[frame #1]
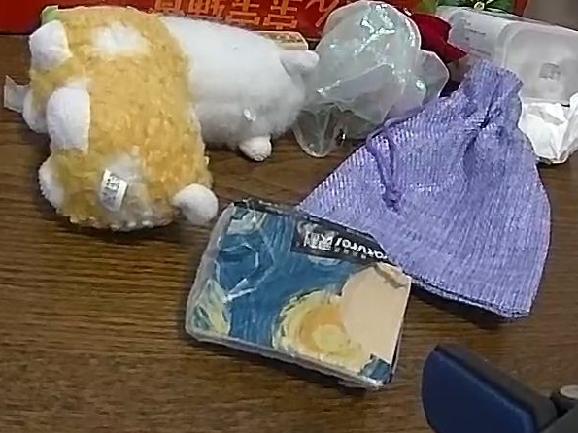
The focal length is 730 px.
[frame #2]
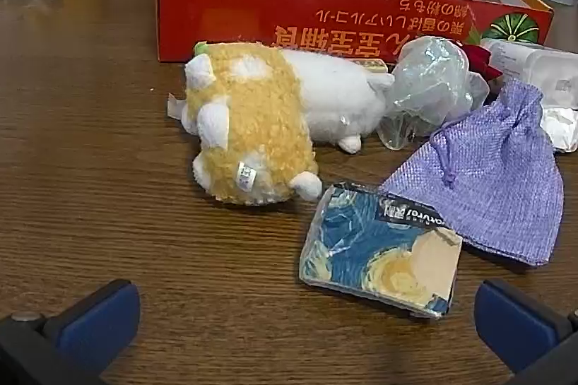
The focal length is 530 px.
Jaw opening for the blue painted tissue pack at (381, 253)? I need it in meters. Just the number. 0.07
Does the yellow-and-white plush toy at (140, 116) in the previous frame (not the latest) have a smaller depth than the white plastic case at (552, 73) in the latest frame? Yes
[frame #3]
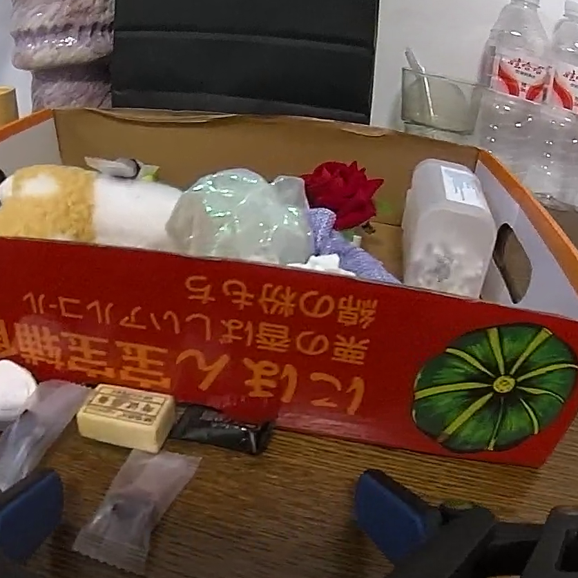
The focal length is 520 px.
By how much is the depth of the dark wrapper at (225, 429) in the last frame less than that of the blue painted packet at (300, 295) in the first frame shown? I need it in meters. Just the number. 0.04
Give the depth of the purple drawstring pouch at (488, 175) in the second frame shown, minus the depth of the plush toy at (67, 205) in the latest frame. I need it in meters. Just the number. 0.05
